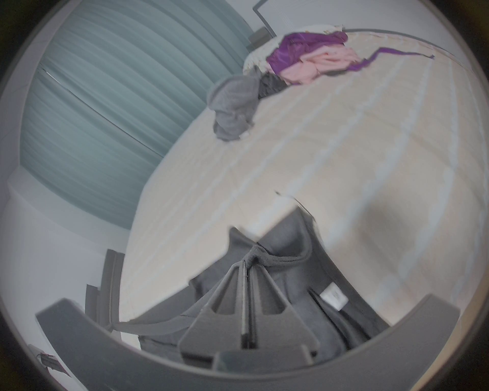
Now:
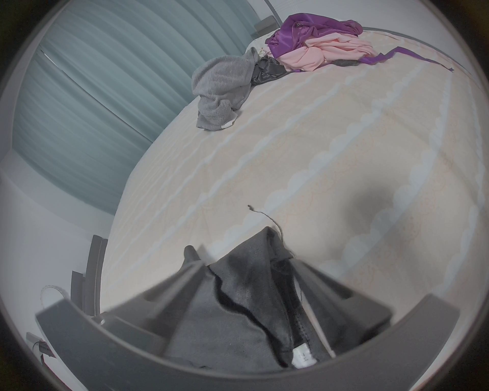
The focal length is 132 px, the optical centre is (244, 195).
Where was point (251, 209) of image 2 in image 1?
[278, 194]
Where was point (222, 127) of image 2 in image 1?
[240, 136]
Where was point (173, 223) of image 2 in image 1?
[208, 218]
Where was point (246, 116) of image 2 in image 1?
[259, 126]
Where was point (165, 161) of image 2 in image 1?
[186, 170]
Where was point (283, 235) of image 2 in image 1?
[303, 206]
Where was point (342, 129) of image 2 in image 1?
[335, 131]
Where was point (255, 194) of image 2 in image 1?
[279, 184]
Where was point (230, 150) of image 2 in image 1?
[251, 155]
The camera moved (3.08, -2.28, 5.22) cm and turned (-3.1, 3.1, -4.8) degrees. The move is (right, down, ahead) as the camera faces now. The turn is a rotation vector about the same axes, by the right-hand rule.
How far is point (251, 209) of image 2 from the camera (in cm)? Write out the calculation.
In image 1: (278, 194)
Lens distortion: small
Without the rotation = (278, 194) rotated by (3.1, -3.1, 4.8) degrees = (271, 189)
Parallax in x = 271 - 251 = 20 px
Pixels from centre = 271 - 244 = 27 px
Depth = (focal length * move right - pixels from centre * move ahead) / parallax = (132 * 3.08 - 27 * 5.22) / 20 = (406.56 - 140.94) / 20 = 265.62 / 20 = 13.3 cm
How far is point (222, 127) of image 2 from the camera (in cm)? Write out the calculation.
In image 1: (240, 136)
Lens distortion: too large to triangulate
Estimated depth ≈ 24.8 cm
